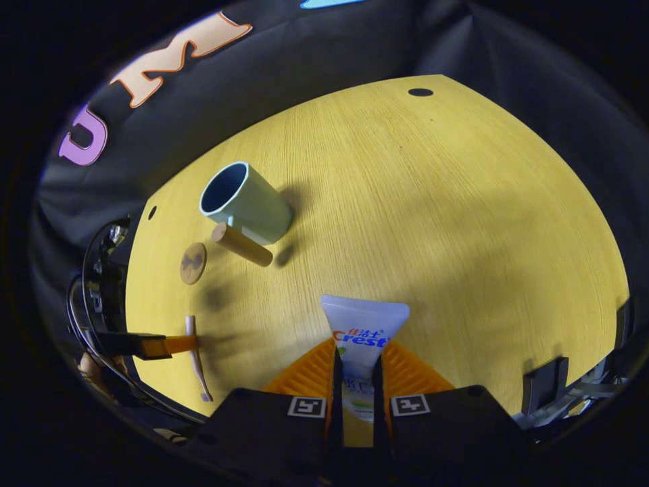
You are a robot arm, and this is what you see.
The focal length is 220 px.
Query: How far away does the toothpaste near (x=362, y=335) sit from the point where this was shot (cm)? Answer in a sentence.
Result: From where the picture was taken, the toothpaste near (x=362, y=335) is about 11.4 centimetres away.
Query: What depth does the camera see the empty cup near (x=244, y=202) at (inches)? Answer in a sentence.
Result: The empty cup near (x=244, y=202) appears at a camera distance of 8.5 inches.
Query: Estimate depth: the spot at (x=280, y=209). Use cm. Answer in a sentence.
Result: The estimated depth of the spot at (x=280, y=209) from the camera is 26.8 centimetres.
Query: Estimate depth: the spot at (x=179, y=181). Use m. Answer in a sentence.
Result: The camera is separated from the spot at (x=179, y=181) by 0.532 metres.
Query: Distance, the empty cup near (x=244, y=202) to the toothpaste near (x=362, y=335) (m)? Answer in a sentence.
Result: A straight line from the empty cup near (x=244, y=202) to the toothpaste near (x=362, y=335) would be 0.183 metres long.
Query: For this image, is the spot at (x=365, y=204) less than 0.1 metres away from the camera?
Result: no
